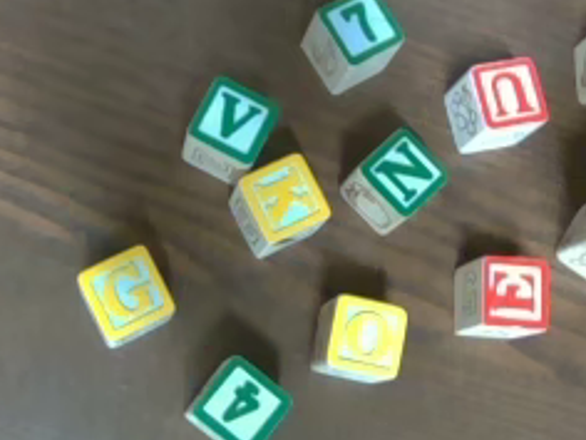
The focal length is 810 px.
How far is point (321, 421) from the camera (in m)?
0.35
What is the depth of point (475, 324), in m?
0.34
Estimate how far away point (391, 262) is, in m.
0.36
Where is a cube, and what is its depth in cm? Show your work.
Location: (242, 406)
Edges: (209, 384), (272, 432)
Size in the image = sqrt((272 - 209)^2 + (432 - 384)^2) = 79 px
True size ≈ 3.1 cm
Distance from the camera = focal length * true size / size in the image = 810 * 3.1 / 79 = 31.8 cm
